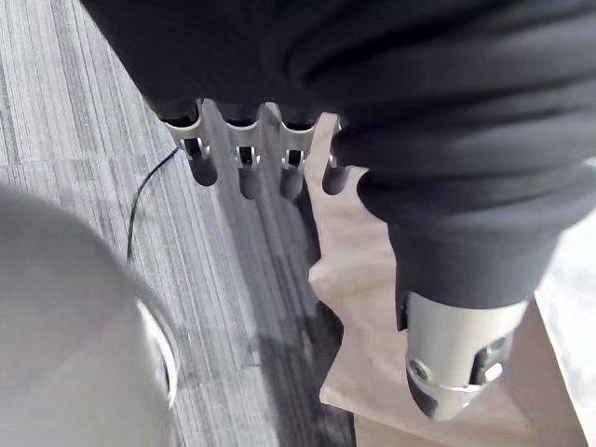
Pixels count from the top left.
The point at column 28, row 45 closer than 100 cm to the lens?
Yes
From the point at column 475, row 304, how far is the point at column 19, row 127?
Somewhere around 72 cm.
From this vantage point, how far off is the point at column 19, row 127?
Roughly 49 cm from the viewpoint.
